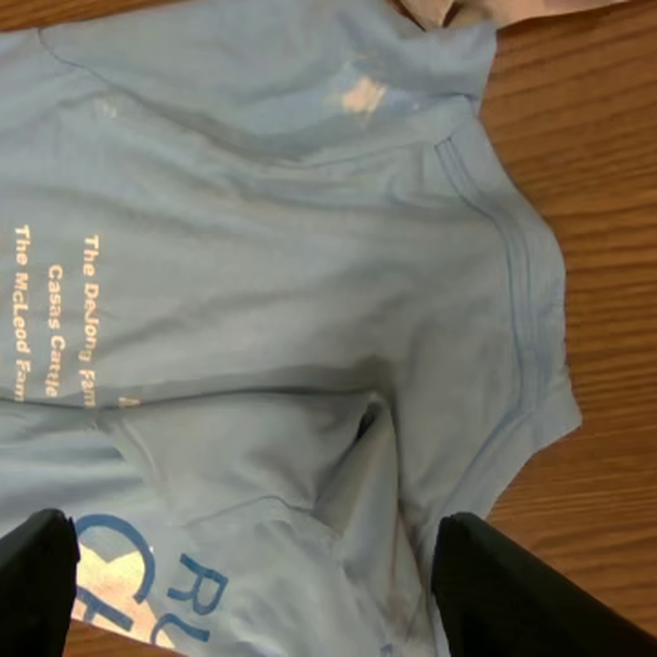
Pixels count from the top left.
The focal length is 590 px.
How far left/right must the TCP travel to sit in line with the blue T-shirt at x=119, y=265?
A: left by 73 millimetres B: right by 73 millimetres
A
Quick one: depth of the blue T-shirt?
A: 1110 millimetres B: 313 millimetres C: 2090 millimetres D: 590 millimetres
B
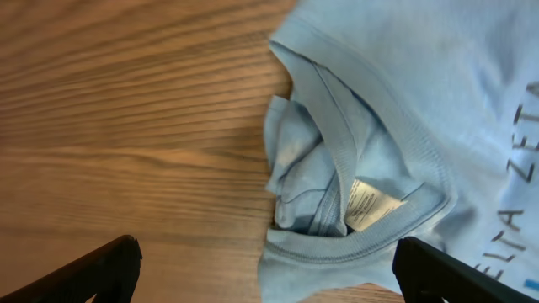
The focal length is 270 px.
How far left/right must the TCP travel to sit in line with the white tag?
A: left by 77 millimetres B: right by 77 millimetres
B
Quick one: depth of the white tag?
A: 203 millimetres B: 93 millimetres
A
